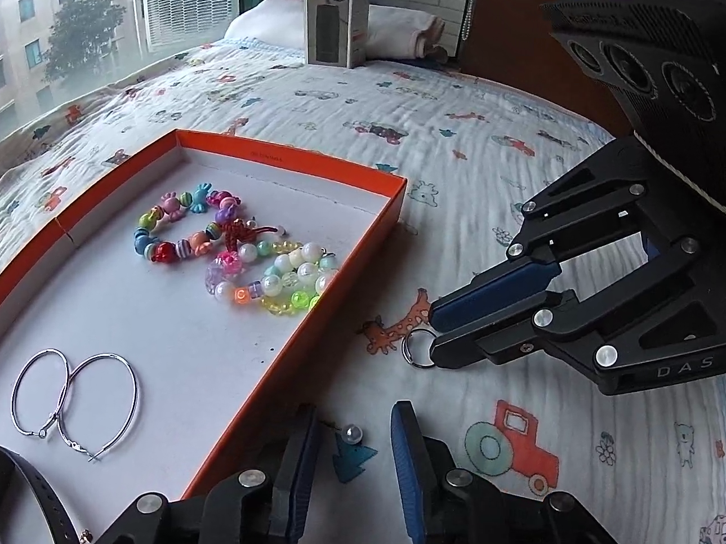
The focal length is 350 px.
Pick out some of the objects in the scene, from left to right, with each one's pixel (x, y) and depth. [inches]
colorful bead bracelet: [227, 224]; 6.8 in
colorful bead bracelet: [228, 264]; 6.3 in
red beaded jewelry: [237, 231]; 6.6 in
colorful bead bracelet: [297, 277]; 6.2 in

